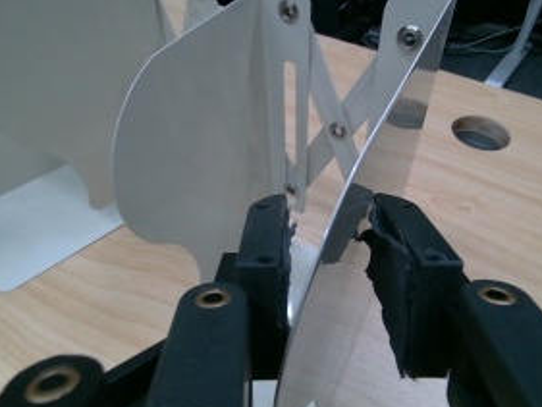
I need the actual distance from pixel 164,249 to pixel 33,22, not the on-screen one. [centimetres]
14.3 cm.

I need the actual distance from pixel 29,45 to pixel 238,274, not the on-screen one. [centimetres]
19.3 cm.

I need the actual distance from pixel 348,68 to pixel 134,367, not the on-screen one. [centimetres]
41.1 cm.

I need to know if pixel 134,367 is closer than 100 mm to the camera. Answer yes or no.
Yes.

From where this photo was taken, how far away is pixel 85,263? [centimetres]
26.9 cm.

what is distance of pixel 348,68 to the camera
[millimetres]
428 mm.

